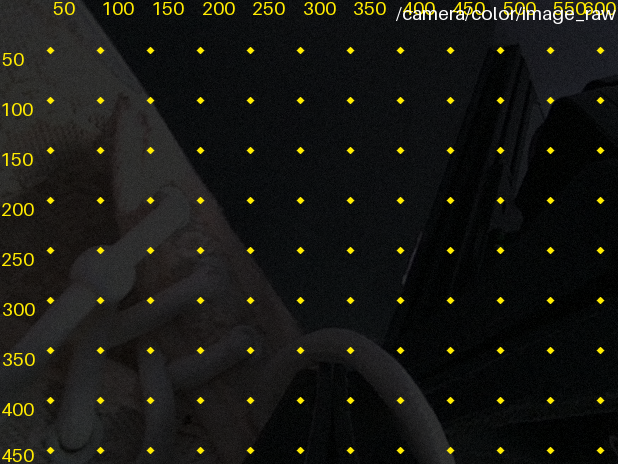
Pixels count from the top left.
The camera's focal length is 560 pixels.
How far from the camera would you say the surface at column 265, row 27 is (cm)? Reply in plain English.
The estimated depth of the surface at column 265, row 27 from the camera is 22.4 cm.
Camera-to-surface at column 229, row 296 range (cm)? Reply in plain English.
Seen from the camera, the surface at column 229, row 296 lies at a depth of 11.6 cm.
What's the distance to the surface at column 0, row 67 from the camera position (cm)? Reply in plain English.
The camera sees the surface at column 0, row 67 at a depth of 9.1 cm.
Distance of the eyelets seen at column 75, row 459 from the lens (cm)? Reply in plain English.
From the lens, the eyelets seen at column 75, row 459 are about 8.8 cm away.
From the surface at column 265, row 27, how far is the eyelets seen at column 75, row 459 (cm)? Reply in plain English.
The estimated distance from the eyelets seen at column 75, row 459 to the surface at column 265, row 27 is 18.1 cm.
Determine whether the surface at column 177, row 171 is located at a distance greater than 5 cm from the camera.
Yes.
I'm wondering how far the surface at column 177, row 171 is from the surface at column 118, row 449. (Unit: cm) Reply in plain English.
The 3D distance between the surface at column 118, row 449 and the surface at column 177, row 171 comes to 5.3 cm.
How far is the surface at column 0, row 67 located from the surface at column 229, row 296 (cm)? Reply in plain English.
The distance separating the surface at column 0, row 67 and the surface at column 229, row 296 is roughly 5.8 cm.
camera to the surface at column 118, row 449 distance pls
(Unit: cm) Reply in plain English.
The surface at column 118, row 449 lies at roughly 9.2 cm from the camera.
